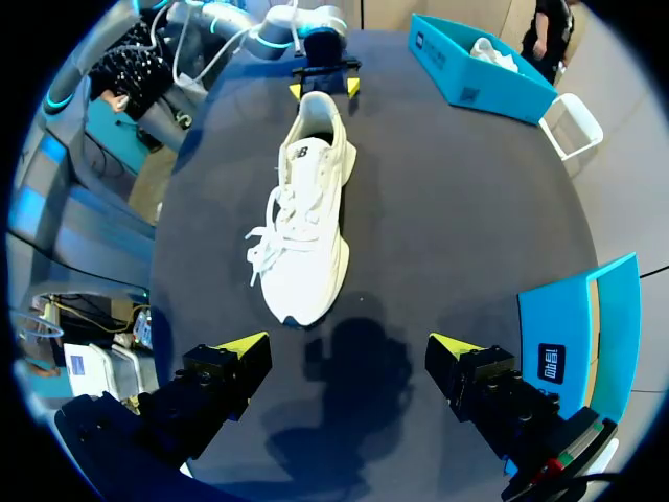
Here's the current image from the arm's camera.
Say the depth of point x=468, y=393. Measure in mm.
Point x=468, y=393 sits about 66mm away.
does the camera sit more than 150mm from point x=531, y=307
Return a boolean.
true
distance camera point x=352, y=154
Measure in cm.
31.7cm or so.
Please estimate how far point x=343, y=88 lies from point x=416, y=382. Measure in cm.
Best guess: 56.6cm.
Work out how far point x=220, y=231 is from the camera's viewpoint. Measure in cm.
It's roughly 31.0cm from the lens.
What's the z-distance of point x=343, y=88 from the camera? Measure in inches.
About 15.1in from the camera.
